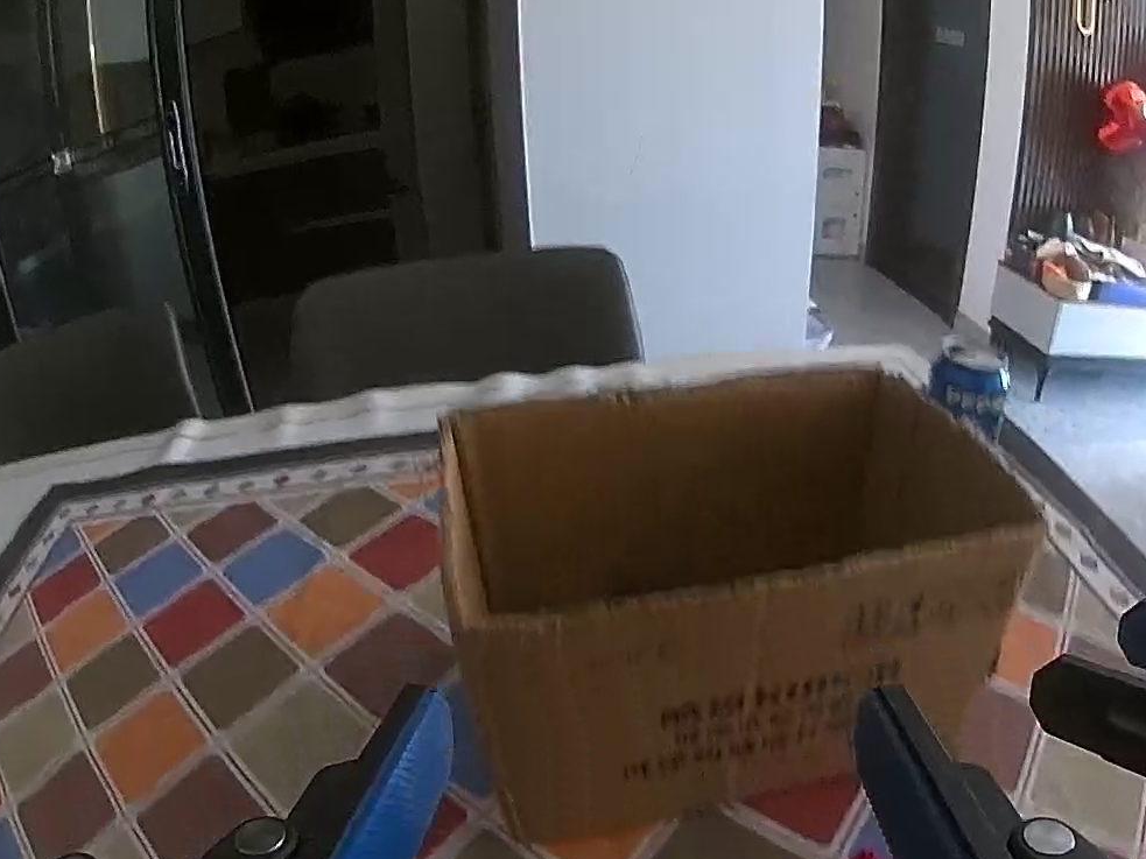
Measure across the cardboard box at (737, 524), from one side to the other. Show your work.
Real size ≈ 19.7 cm
Edge pixels: (717, 382), (776, 787)
Size in the image = √((776 - 717)² + (787 - 382)²) = 409 px
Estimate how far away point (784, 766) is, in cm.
30.6
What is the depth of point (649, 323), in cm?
149.9
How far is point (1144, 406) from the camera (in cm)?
222.8
